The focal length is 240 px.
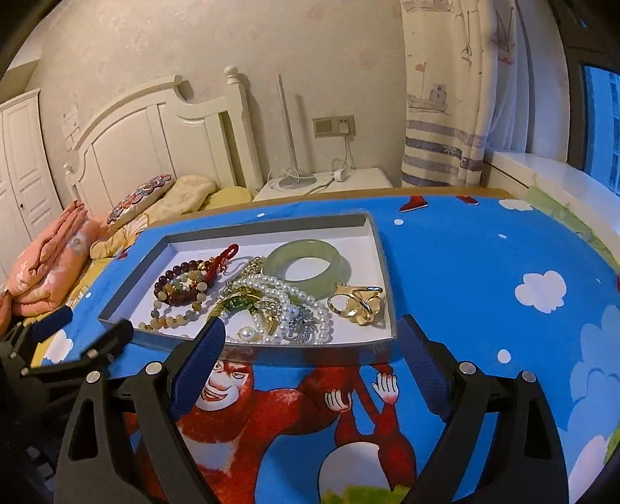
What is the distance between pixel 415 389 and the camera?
13.1 cm

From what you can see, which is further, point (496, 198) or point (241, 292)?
point (496, 198)

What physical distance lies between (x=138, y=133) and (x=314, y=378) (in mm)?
1355

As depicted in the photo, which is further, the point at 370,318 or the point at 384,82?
the point at 384,82

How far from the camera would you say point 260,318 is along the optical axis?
7.55 inches

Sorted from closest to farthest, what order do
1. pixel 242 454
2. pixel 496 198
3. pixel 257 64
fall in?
pixel 242 454 < pixel 496 198 < pixel 257 64

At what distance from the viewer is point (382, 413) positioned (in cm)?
12.3

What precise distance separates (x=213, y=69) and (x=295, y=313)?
3.676 ft

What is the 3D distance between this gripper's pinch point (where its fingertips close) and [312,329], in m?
0.06

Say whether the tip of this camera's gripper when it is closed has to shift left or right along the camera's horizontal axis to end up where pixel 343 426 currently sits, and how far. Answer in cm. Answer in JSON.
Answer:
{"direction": "right", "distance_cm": 1.8}

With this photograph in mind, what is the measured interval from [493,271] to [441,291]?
74 millimetres

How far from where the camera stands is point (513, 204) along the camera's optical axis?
30.5cm

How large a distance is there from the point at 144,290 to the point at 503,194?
62.6cm

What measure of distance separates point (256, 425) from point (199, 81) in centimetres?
121.4

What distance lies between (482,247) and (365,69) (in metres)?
0.90

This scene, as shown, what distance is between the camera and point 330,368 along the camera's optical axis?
6.14 inches

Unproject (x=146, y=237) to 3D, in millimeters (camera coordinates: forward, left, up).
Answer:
(387, 324, 37)

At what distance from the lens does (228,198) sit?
0.92m

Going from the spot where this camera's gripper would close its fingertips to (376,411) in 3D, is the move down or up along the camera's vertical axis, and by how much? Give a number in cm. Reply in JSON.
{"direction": "down", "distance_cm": 6.2}

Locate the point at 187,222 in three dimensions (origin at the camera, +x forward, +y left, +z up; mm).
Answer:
(393, 227, 61)

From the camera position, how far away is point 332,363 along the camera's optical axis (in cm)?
15.3

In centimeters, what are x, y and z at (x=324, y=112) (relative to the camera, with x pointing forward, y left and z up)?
(86.8, -5.4, 60.0)

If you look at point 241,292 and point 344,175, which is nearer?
point 241,292

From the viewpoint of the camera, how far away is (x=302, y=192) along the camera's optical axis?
32.72 inches

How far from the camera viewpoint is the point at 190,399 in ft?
0.22

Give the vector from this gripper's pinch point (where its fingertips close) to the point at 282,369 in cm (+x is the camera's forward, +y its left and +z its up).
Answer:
(3.1, 2.3, -4.6)

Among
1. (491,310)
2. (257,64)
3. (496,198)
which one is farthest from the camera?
(257,64)
